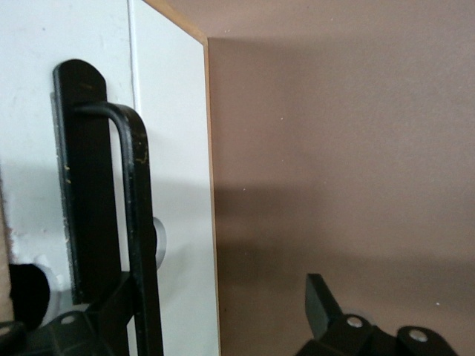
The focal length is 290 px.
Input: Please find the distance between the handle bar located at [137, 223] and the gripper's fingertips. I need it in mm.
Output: 68
